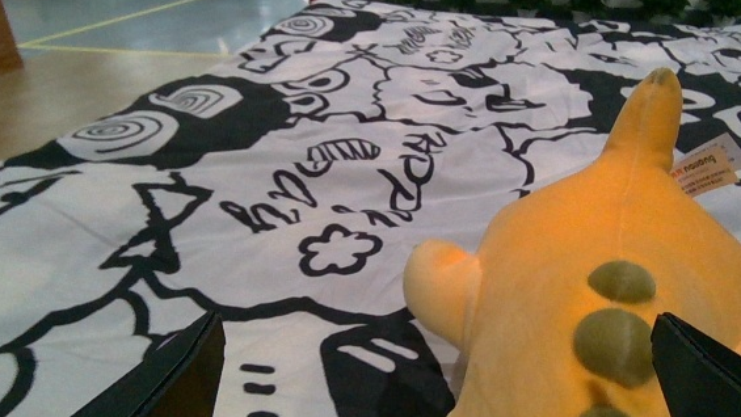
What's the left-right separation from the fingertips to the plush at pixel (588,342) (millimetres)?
right: 46 mm
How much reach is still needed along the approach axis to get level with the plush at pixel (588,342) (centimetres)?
about 3.1 cm
